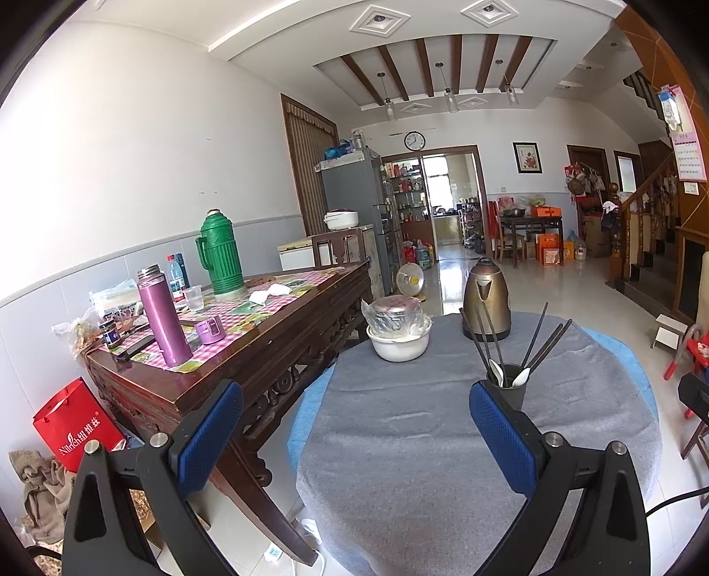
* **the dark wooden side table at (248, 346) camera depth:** 49.5 cm.
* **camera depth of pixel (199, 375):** 39.0 cm.
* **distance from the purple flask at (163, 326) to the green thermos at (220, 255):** 50.8 cm.
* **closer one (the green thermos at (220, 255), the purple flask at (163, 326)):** The purple flask.
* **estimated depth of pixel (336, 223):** 249.7 cm.
